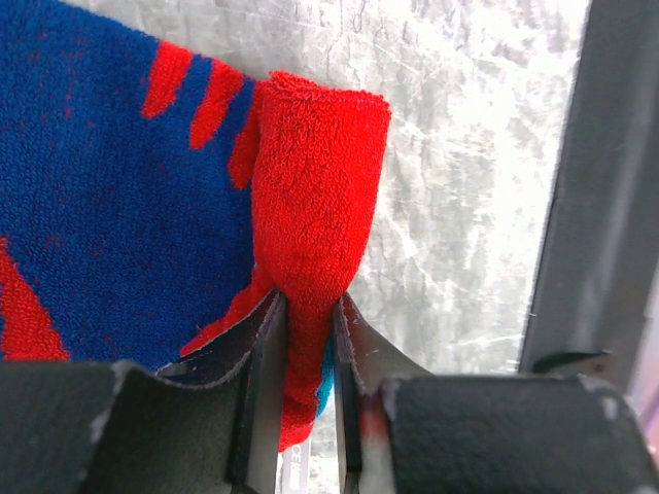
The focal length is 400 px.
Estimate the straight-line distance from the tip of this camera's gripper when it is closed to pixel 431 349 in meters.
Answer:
0.093

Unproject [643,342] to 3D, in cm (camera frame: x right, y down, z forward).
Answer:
(23.5, 6.9, 29.8)

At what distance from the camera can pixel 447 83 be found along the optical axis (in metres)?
0.173

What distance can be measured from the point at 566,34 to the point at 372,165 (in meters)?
0.150

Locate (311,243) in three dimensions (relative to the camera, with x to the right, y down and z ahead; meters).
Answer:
(-0.005, -0.002, 0.123)

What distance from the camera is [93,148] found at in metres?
0.116

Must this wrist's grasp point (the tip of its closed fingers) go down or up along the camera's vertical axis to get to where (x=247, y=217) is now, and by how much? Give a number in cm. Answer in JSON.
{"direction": "up", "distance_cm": 2.9}

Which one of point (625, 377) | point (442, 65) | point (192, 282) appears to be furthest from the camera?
point (625, 377)

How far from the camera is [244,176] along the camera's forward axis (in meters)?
0.136

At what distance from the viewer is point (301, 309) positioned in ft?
0.394

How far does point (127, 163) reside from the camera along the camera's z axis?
0.397ft

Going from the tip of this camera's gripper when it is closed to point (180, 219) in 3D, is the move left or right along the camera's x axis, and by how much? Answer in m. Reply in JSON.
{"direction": "left", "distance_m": 0.042}

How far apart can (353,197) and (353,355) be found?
0.052 meters

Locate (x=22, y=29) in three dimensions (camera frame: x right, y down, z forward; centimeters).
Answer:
(-8.1, -5.8, 10.5)

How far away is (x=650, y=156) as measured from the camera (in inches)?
9.51

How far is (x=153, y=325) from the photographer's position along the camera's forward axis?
13.7 cm

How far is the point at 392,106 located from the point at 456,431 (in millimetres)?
153

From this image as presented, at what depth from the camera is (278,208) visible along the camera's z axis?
122 millimetres

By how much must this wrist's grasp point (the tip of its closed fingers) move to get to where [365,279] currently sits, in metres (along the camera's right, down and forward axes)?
(0.022, -0.004, 0.031)

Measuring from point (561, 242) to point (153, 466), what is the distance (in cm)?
25.2

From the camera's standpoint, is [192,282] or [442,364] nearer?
[192,282]

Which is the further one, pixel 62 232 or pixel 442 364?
pixel 442 364

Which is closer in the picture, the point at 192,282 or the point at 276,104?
the point at 276,104

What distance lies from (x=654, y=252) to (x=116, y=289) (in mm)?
324

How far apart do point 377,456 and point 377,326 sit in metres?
0.164

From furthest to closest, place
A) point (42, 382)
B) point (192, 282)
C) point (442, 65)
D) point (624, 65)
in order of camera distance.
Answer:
point (624, 65)
point (442, 65)
point (192, 282)
point (42, 382)

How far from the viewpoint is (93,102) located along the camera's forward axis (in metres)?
0.114
